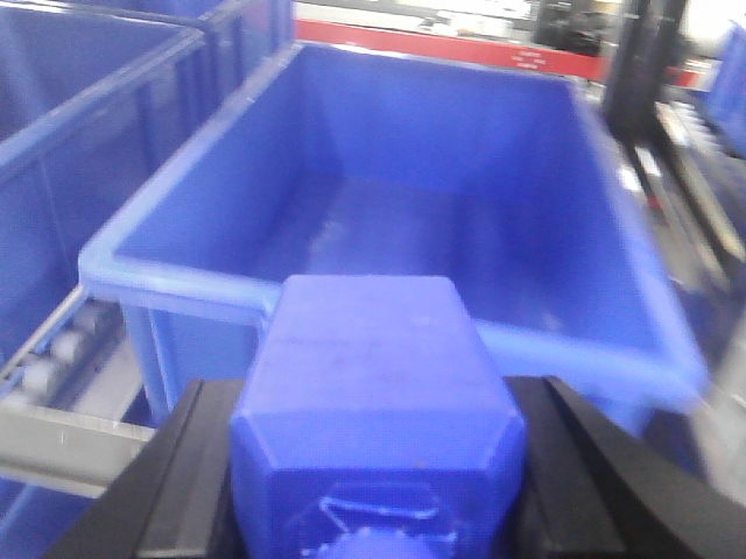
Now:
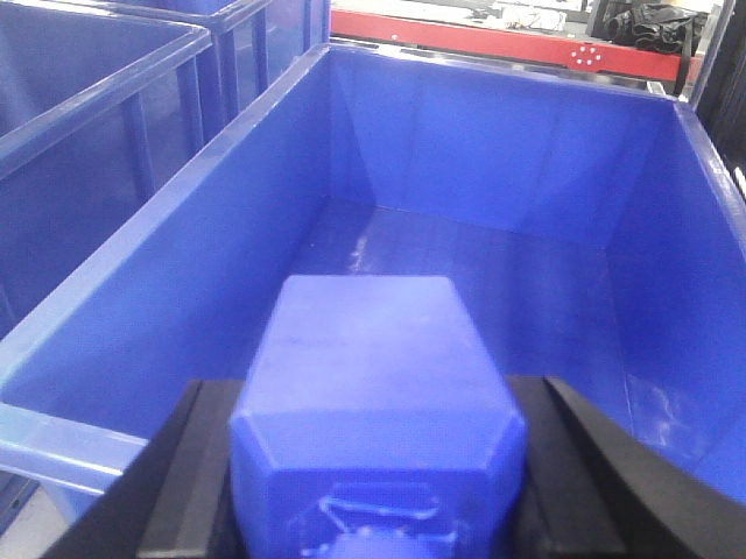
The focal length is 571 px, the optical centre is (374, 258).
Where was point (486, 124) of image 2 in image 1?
[430, 106]
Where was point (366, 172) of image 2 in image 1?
[334, 149]
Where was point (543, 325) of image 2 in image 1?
[478, 261]
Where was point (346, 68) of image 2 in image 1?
[317, 60]
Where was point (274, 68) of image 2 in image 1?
[248, 66]
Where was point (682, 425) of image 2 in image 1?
[571, 312]
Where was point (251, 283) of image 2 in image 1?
[249, 228]
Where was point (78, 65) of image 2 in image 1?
[86, 62]
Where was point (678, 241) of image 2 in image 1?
[571, 186]
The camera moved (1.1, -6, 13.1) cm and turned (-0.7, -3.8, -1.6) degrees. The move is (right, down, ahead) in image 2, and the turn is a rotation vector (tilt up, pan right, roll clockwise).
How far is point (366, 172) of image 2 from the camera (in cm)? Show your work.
Same point in image 1: (334, 149)
Lens distortion: small
With the camera's turn undone = (334, 149) rotated by (0.7, 3.8, 1.6) degrees = (375, 141)
Shift in y = 141 - 172 = -31 px
Pixels from centre = 141 - 258 = -117 px
Depth = (focal length * move down - pixels from centre * move ahead) / shift = (571 * (-6) - (-117) * 13.1) / (-31) = (-3426 - (-1532.7)) / (-31) = -1893.3 / (-31) = 61.1 cm
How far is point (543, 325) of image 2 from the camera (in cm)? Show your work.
Same point in image 1: (478, 261)
Lens distortion: small
With the camera's turn undone = (478, 261) rotated by (0.7, 3.8, 1.6) degrees = (518, 257)
Shift in y = 257 - 325 = -68 px
Pixels from centre = 257 - 258 = -1 px
Depth = (focal length * move down - pixels from centre * move ahead) / shift = (571 * (-6) - (-1) * 13.1) / (-68) = (-3426 - (-13.1)) / (-68) = -3412.9 / (-68) = 50.2 cm
